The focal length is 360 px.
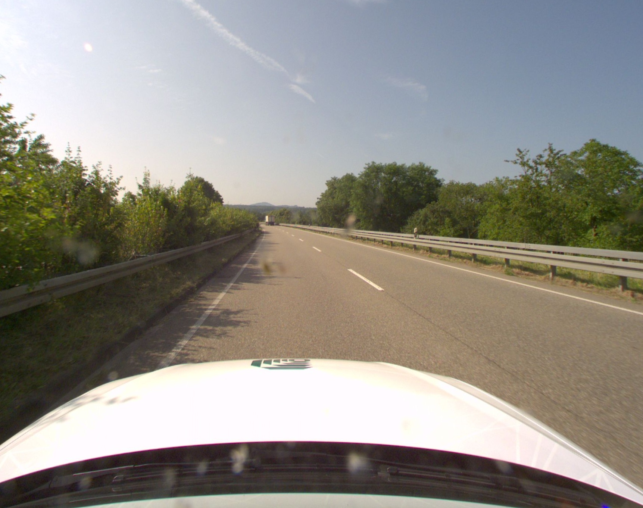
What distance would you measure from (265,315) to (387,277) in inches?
210

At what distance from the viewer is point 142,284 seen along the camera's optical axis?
285 inches

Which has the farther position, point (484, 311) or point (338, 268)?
point (338, 268)

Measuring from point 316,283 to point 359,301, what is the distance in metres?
2.30

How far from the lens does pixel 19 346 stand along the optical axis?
11.9 feet

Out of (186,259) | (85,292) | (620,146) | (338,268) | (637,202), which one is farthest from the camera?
(620,146)

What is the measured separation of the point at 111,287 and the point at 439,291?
6.84m

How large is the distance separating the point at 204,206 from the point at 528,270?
11.0 meters

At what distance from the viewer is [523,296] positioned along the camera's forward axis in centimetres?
818

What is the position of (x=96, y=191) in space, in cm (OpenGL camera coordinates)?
(-397, 108, -586)

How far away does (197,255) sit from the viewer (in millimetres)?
12432

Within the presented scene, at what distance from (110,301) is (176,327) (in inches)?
55.9

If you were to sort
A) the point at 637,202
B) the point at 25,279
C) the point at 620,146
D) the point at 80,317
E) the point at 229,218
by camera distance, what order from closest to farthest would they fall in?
the point at 25,279, the point at 80,317, the point at 229,218, the point at 637,202, the point at 620,146

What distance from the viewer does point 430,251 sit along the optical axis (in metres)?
18.8

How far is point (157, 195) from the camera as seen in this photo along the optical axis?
10559 millimetres

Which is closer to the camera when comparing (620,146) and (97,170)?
(97,170)

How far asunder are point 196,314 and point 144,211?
3878mm

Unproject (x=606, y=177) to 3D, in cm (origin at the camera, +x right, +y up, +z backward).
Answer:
(2325, 642, -3285)

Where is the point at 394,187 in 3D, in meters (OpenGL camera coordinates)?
(13.69, 12.79, -71.86)

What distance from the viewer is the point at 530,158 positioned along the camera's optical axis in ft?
112

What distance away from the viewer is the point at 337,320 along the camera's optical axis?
5.95 m

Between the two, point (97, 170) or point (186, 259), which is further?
point (186, 259)

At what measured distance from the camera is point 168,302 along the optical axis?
20.6 ft
